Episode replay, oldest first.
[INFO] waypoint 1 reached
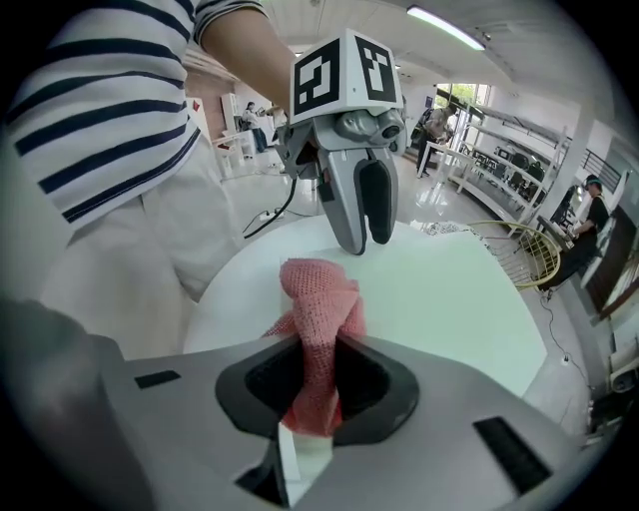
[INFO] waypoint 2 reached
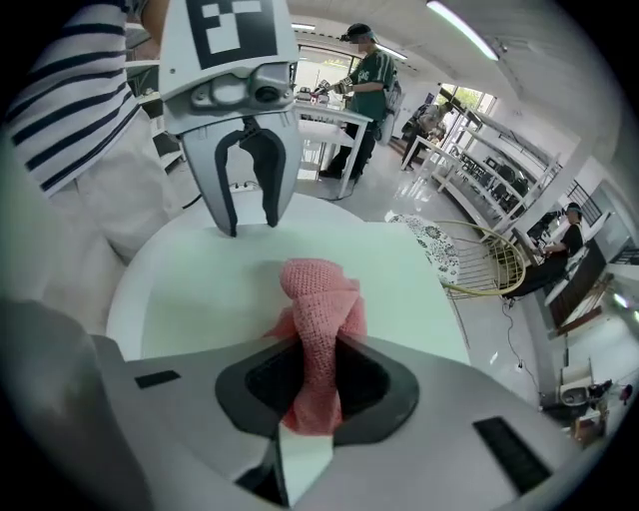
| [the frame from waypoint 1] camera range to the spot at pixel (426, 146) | 2.13 metres. |
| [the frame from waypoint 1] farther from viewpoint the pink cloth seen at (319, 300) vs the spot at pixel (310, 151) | The spot at pixel (310, 151). |
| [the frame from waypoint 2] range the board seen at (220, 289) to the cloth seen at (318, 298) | 0.09 metres. |
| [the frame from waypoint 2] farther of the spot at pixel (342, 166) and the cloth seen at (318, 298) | The spot at pixel (342, 166). |
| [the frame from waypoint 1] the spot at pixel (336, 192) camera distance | 0.12 metres. |
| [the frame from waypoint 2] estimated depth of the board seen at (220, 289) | 0.12 metres. |
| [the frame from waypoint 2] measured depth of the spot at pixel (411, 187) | 2.17 metres. |
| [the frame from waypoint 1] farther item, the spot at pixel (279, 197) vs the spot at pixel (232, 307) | The spot at pixel (279, 197). |
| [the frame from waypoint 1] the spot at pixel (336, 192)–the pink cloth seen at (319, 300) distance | 0.09 metres. |
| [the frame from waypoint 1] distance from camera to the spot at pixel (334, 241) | 0.27 metres. |
